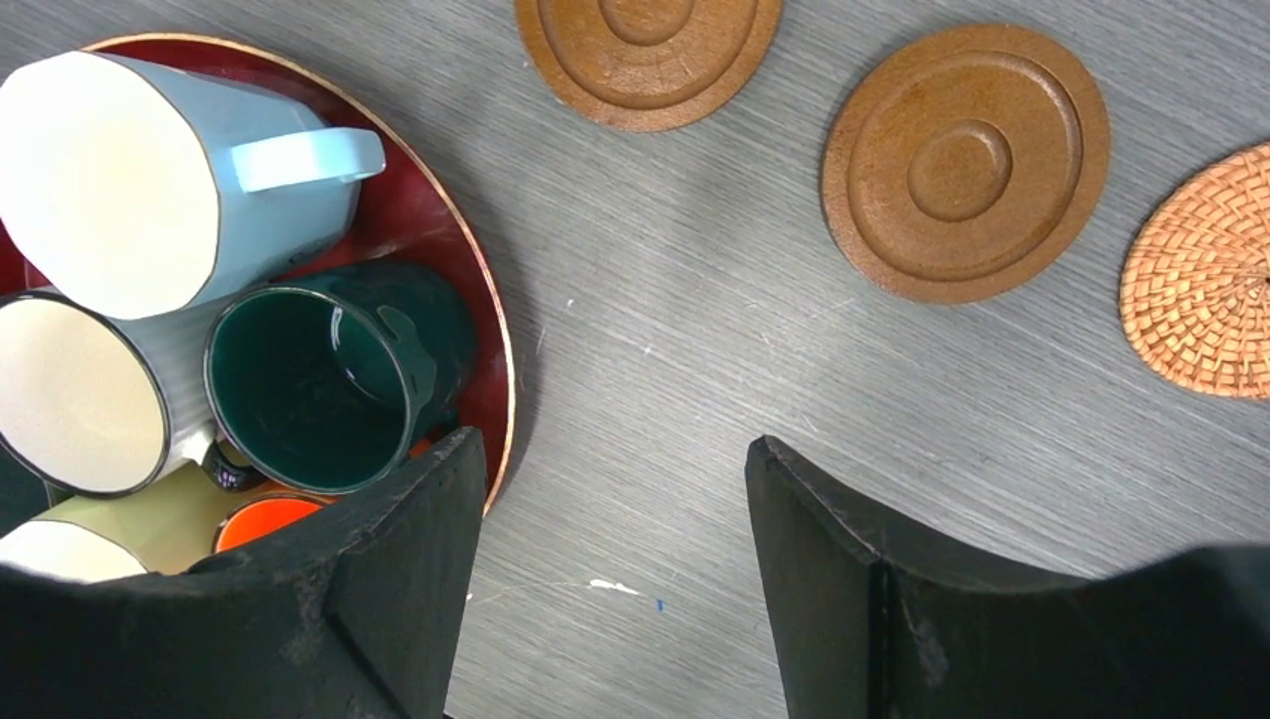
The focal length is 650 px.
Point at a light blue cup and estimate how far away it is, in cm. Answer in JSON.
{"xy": [178, 176], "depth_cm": 20.1}
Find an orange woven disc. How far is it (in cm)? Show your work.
Position in the image: (1197, 268)
Endpoints: (1195, 176), (1195, 390)
Size in the image = 390 - 176 = 214 px
Actual size ≈ 9.2 cm
Depth = focal length * actual size / size in the image = 650 * 9.2 / 214 = 27.9 cm
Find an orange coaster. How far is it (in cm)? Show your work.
Position in the image: (646, 60)
Endpoints: (536, 65), (757, 65)
Size in the image = 757 - 536 = 221 px
Actual size ≈ 9.1 cm
Depth = focal length * actual size / size in the image = 650 * 9.1 / 221 = 26.8 cm
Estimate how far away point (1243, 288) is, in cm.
26.4
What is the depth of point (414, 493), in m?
0.102
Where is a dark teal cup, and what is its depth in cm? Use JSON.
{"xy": [342, 345], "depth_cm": 31.7}
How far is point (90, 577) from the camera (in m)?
0.259
